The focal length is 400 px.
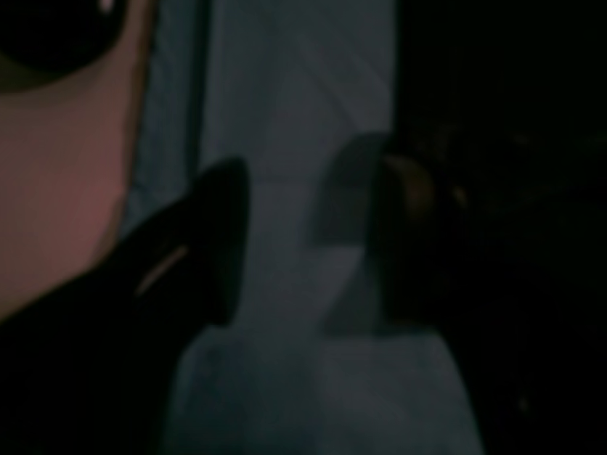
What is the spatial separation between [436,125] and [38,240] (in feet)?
0.662

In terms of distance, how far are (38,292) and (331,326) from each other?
134 millimetres

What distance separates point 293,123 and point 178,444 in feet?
0.519

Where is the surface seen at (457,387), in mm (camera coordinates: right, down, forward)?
(74, 77, 186)

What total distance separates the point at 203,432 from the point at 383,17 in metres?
0.225

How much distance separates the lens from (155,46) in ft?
0.660

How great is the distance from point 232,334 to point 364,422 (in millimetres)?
73

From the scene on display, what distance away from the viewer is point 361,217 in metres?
0.196

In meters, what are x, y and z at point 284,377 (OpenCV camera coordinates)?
(-0.008, 0.069, 0.184)

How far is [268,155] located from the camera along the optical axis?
19.7 cm

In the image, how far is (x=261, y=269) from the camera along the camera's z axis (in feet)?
0.623

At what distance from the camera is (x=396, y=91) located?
0.205 meters

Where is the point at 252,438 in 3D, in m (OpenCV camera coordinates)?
(-0.022, 0.094, 0.179)

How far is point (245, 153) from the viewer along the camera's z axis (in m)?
0.197

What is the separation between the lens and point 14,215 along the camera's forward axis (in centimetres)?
18.9

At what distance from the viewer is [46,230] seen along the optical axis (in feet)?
0.620

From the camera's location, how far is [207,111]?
7.82 inches

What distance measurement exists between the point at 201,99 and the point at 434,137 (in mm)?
119
